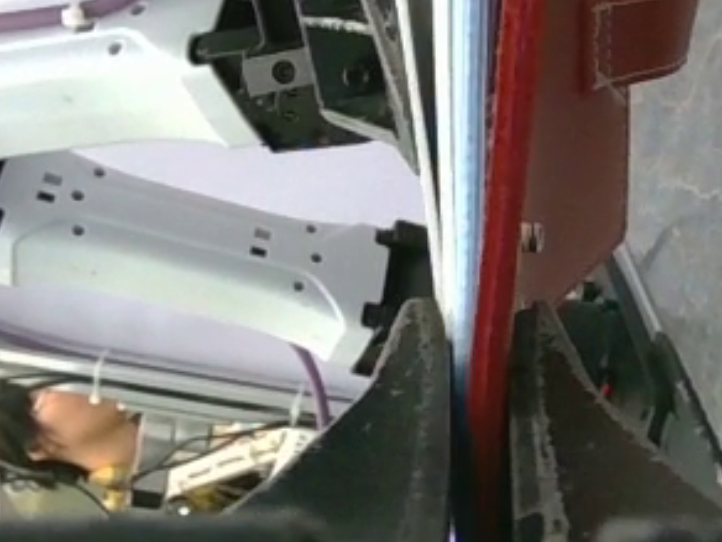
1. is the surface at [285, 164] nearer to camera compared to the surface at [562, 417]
Nope
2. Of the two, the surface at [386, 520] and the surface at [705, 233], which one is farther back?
I think the surface at [705, 233].
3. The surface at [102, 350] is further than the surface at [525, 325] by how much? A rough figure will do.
The surface at [102, 350] is farther by 826mm.
